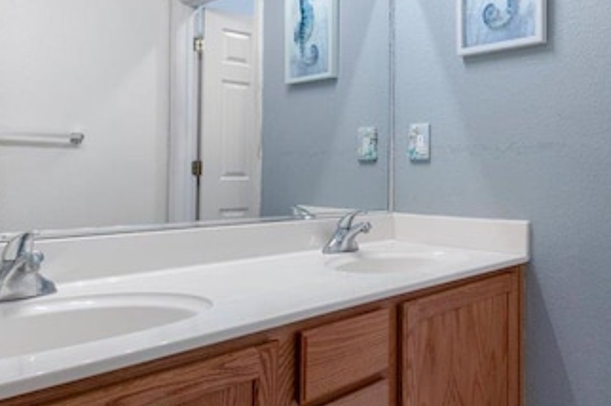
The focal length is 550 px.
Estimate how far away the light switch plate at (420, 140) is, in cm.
183.1
